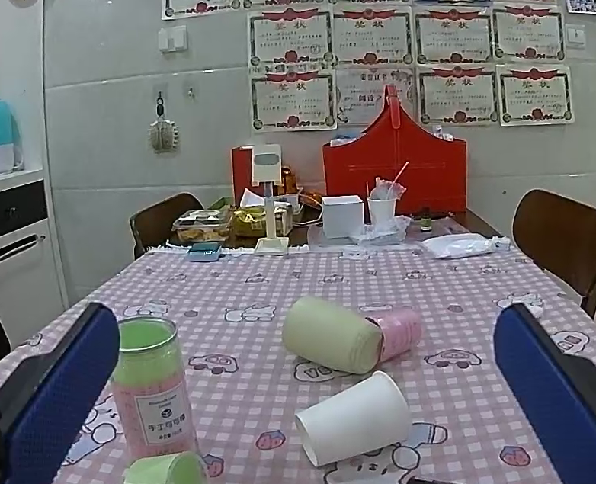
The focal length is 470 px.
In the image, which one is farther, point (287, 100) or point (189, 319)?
point (287, 100)

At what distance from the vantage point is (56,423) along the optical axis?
0.083 meters

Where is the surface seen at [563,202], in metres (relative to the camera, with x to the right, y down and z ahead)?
(0.650, -0.078, 1.023)

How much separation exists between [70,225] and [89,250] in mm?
121

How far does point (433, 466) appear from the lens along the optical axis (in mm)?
377

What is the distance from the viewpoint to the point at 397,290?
2.605ft

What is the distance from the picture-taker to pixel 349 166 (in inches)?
51.43

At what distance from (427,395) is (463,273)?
407mm

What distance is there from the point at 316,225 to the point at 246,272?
36.3 cm

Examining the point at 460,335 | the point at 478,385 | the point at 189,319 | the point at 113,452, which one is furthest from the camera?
the point at 189,319

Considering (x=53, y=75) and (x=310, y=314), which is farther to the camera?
(x=53, y=75)

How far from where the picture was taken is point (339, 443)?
37.8 cm

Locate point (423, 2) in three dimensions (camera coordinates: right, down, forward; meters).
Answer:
(0.408, -0.760, 1.339)

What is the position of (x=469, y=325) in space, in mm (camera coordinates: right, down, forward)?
(242, 125, 639)

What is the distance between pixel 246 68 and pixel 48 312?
117.3cm

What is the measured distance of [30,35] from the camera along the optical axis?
58.04 inches

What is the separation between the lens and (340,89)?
144.7 centimetres

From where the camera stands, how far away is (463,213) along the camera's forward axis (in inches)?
51.15

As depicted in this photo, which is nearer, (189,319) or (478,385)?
(478,385)

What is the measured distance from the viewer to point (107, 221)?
64.97 inches

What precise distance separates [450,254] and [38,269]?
143.9 cm

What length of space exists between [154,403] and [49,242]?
154.5 cm

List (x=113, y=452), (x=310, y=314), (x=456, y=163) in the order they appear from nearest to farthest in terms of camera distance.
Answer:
(x=113, y=452), (x=310, y=314), (x=456, y=163)
